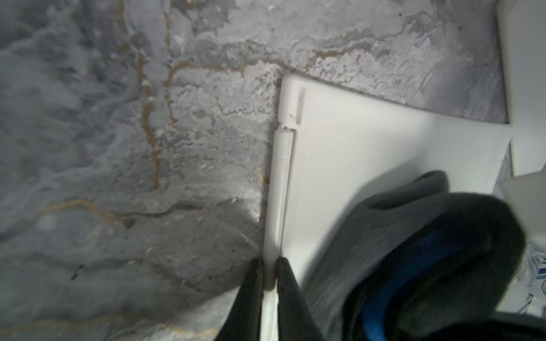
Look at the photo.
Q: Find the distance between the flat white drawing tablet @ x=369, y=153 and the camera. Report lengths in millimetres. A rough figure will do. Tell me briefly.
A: Roughly 98 millimeters.
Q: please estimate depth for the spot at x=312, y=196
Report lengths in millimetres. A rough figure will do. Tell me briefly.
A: Somewhere near 92 millimeters.
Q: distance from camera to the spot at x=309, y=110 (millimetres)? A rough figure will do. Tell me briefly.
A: Depth: 80 millimeters.
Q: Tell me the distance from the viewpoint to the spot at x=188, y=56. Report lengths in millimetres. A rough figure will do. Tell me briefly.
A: Roughly 61 millimeters from the viewpoint.
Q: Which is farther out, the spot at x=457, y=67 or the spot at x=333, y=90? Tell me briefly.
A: The spot at x=457, y=67, by depth.
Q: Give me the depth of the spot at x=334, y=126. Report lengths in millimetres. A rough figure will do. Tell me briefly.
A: That's 86 millimeters.
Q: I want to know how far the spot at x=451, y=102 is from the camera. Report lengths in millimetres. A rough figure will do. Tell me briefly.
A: Around 119 millimeters.
